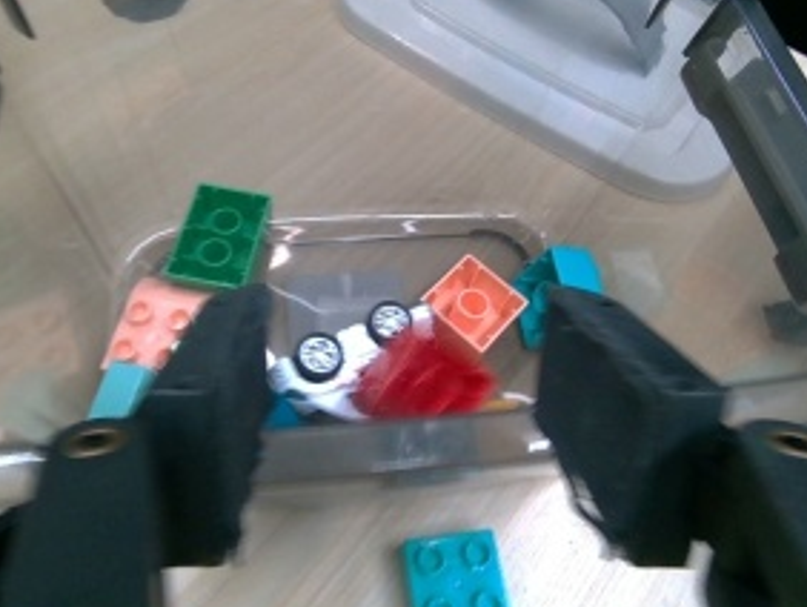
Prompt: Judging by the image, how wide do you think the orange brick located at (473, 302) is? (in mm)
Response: Around 33 mm across.

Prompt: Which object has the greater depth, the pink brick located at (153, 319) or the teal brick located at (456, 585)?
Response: Probably the pink brick.

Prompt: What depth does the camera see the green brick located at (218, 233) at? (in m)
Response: I'd say 0.256 m.

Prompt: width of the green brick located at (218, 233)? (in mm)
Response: About 32 mm.

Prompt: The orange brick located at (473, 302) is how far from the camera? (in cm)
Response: About 25.1 cm from the camera.

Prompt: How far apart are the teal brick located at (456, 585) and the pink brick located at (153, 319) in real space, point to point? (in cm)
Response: The distance is about 14.5 cm.

